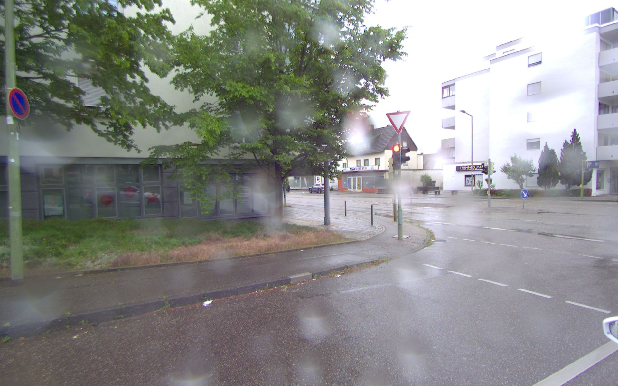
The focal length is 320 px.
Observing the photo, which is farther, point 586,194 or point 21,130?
point 586,194

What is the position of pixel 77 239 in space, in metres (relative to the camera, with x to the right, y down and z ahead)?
(-5.10, 0.93, 6.91)

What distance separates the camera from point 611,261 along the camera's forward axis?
7.41m

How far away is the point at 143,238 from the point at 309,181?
193 feet

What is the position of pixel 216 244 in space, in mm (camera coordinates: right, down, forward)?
(-2114, 1060, 7025)

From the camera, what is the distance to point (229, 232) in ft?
29.7

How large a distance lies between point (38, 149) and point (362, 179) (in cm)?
4589

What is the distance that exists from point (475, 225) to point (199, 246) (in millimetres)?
12348

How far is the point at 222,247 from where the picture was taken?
7056 millimetres

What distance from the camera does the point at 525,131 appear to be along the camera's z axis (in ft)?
109

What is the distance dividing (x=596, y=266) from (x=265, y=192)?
1047cm

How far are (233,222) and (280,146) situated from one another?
415 cm

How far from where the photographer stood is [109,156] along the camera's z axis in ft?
33.6

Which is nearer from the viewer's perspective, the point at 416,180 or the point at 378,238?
the point at 378,238

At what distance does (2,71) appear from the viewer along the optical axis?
14.1 feet

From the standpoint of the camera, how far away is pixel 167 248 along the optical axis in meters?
6.39

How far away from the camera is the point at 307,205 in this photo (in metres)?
27.3

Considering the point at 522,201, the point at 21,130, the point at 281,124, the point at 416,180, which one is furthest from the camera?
the point at 416,180

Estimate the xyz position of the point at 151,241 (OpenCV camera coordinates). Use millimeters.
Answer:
(-3387, 943, 6694)

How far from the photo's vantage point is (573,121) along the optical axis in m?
29.9

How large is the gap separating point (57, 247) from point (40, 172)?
551 centimetres

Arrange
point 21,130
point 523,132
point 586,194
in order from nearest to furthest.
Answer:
point 21,130
point 586,194
point 523,132

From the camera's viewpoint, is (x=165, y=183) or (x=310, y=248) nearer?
(x=310, y=248)
